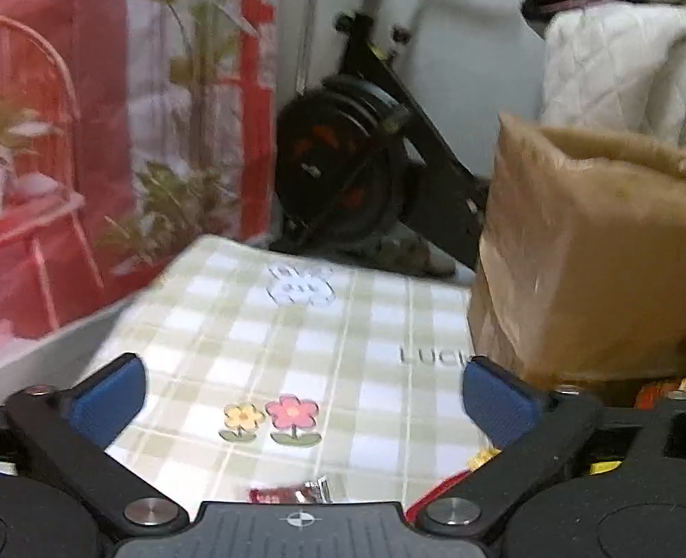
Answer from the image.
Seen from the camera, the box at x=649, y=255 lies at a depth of 24.4 centimetres.
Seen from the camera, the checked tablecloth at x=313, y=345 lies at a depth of 50.2 centimetres.
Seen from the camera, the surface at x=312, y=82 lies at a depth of 162.2 centimetres.
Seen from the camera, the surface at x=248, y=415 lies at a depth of 41.7 centimetres.
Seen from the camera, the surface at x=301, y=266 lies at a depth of 61.7 centimetres.
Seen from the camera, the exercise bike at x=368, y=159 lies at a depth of 132.9 centimetres.
